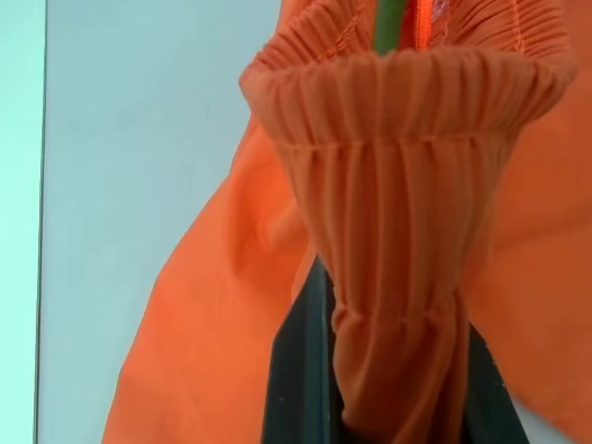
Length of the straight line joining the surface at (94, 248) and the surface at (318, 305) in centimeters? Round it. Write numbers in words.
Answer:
Twenty-four centimetres
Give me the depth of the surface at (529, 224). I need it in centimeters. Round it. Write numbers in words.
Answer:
Sixteen centimetres
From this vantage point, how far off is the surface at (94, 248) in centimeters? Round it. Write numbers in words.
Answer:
Twenty-seven centimetres
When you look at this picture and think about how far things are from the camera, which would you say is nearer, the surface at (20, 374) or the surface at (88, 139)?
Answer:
The surface at (20, 374)
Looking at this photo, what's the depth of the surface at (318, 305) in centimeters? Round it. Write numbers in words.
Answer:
Seven centimetres
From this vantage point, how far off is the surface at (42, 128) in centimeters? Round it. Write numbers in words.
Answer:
Thirty-three centimetres
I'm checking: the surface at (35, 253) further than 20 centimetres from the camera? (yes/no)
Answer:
Yes
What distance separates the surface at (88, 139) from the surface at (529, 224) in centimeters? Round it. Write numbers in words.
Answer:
Twenty-eight centimetres
